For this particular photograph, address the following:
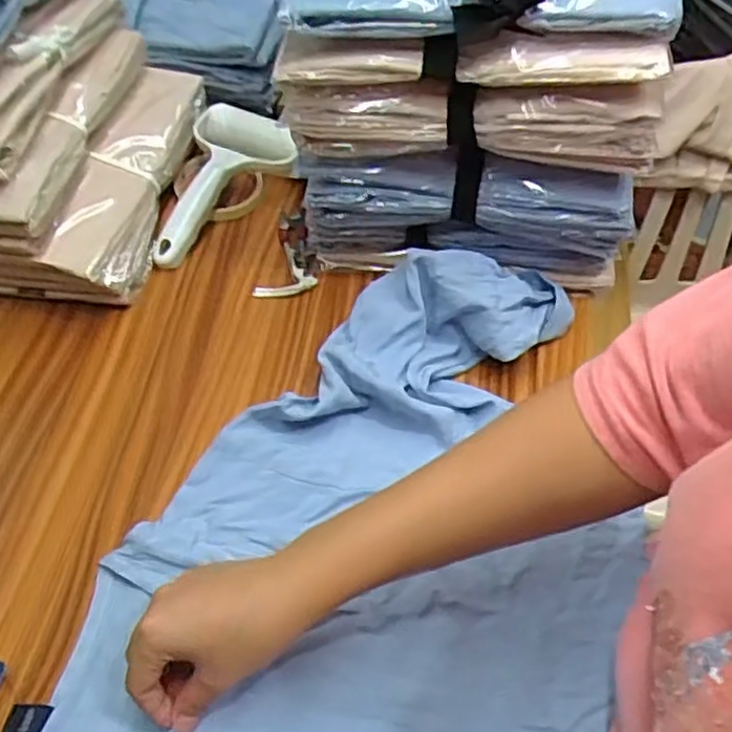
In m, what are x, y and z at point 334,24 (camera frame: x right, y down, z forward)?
(-0.020, -0.218, 0.459)

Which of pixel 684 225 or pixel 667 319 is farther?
pixel 684 225

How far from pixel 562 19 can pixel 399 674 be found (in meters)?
0.420

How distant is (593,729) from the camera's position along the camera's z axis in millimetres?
422

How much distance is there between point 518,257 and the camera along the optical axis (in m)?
0.605

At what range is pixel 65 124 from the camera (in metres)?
0.586

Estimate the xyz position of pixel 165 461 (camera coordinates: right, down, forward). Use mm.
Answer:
(-152, 73, 545)

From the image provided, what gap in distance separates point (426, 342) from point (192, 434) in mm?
201

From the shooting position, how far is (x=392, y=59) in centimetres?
47.4

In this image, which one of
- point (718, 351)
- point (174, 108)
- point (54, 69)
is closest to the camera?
point (718, 351)

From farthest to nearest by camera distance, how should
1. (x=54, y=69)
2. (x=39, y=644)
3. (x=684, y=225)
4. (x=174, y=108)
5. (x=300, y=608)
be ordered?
(x=684, y=225) → (x=174, y=108) → (x=54, y=69) → (x=39, y=644) → (x=300, y=608)

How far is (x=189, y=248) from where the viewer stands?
63.9 centimetres

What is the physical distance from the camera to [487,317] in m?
0.541

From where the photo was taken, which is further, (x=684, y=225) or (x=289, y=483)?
(x=684, y=225)

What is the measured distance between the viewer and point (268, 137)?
2.272ft

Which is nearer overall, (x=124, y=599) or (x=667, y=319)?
(x=667, y=319)

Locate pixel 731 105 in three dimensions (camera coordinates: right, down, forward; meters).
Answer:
(0.498, -0.355, 0.979)

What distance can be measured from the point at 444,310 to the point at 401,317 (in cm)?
3.4

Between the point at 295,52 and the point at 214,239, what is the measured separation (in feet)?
0.701

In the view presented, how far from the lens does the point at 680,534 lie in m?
0.242

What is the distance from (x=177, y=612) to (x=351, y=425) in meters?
0.202

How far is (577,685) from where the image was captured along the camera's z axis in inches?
17.16

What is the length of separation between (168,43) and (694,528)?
66.4 centimetres
